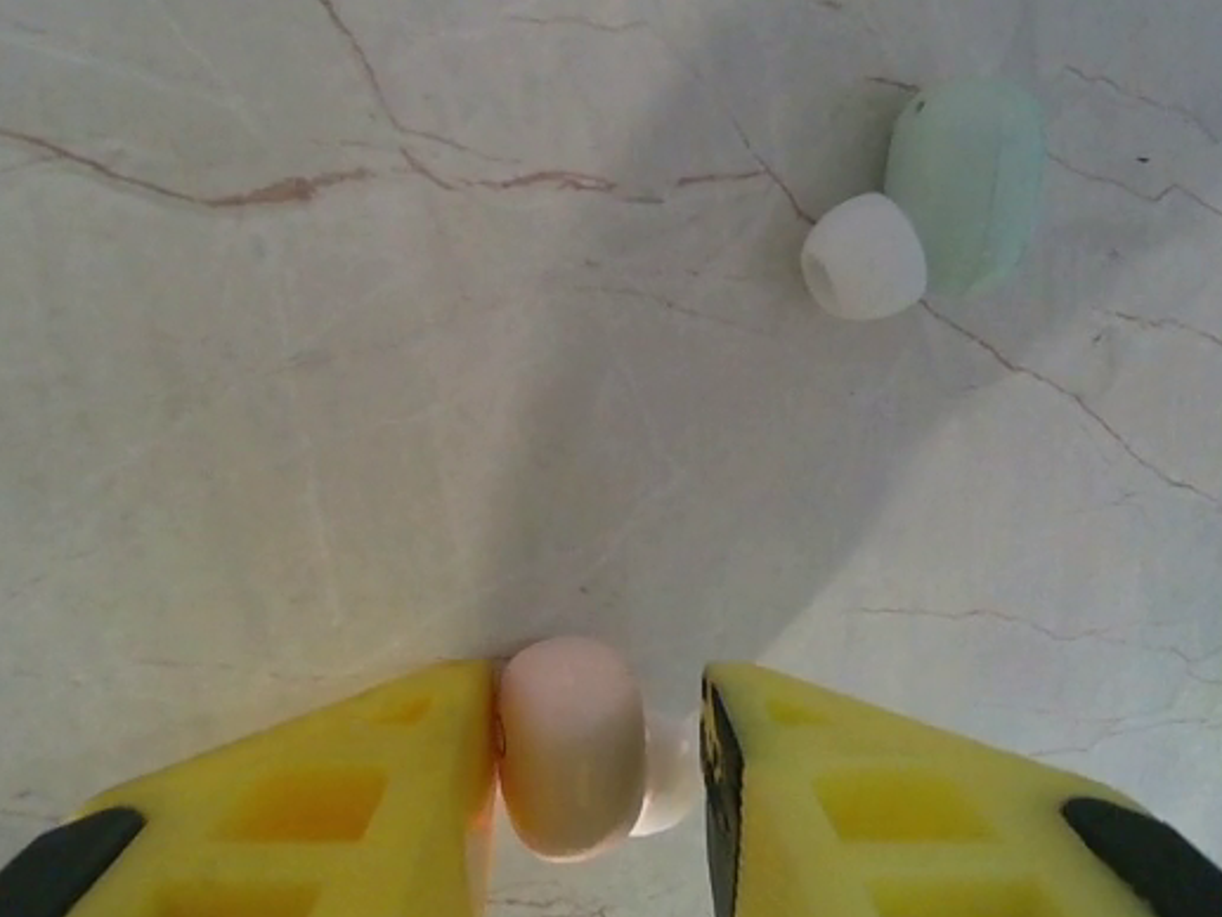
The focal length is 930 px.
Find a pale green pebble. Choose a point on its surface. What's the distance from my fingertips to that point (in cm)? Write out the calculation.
Where the fingertips would meet: pixel (599, 710), depth ≈ 9.3 cm
Pale green pebble: pixel (970, 145), depth ≈ 8.8 cm
Forward = object depth - fingertip depth = 8.8 - 9.3 = -0.5 cm
Right of the fingertips ≈ 3.5 cm
Down from the fingertips ≈ -5.5 cm
Distance = √(forward² + right² + down²) = √((-0.5)² + 3.5² + (-5.5)²) = 6.5 cm
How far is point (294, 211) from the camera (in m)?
0.076
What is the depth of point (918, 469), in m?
0.111
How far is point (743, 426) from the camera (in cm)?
9.9
